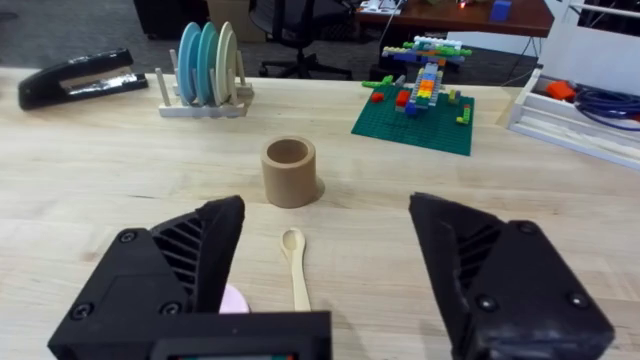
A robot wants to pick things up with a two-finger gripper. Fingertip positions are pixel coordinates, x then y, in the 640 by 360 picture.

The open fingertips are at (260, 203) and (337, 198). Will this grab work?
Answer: No

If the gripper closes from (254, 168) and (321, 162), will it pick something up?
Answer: Yes

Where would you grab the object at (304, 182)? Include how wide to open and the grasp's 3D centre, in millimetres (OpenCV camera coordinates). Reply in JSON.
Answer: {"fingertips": [[254, 175], [324, 169]], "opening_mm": 78, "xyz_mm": [-38, -2, 405]}

